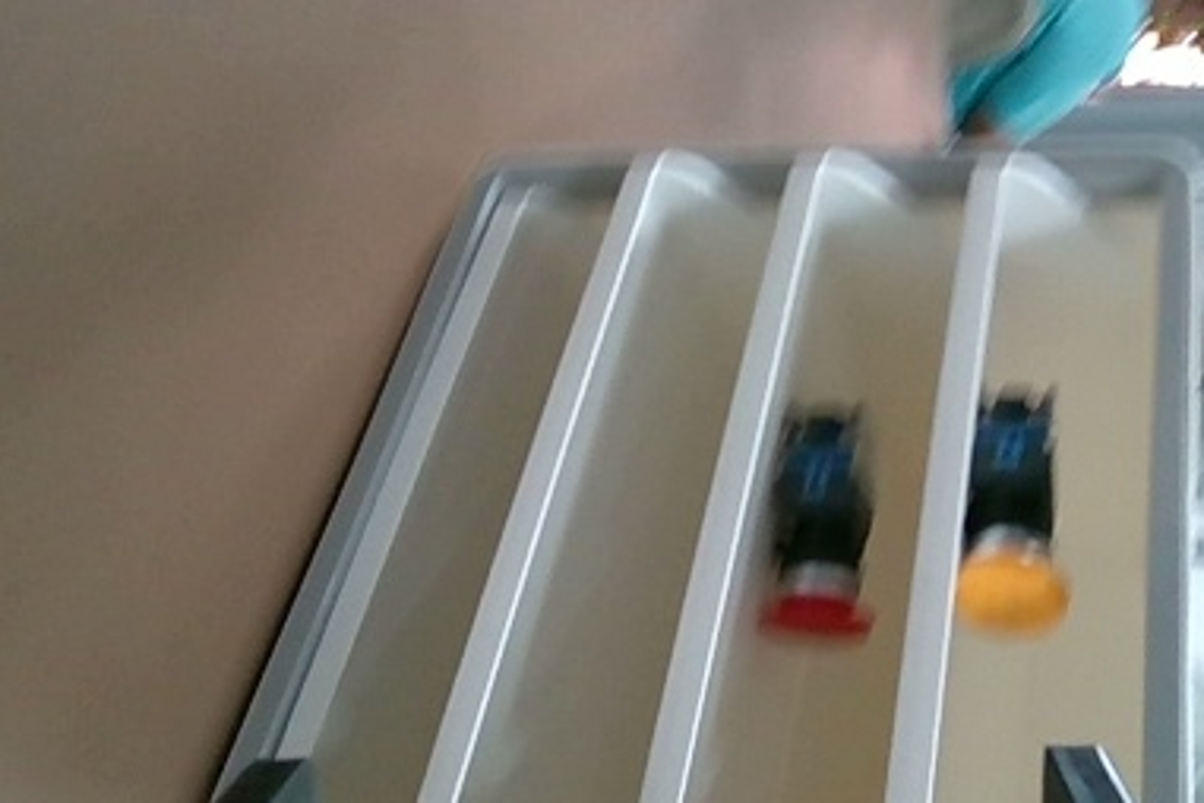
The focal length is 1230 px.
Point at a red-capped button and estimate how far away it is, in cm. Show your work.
Location: (820, 542)
Endpoints: (816, 636), (822, 409)
Span in pixels = sqrt((822 - 816)^2 + (636 - 409)^2) = 227 px
Real span: about 8.0 cm
Depth = focal length * real span / span in pixels = 1230 * 8.0 / 227 = 43.3 cm
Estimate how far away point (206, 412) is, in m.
0.38
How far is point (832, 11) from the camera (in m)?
1.09
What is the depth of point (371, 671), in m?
0.41
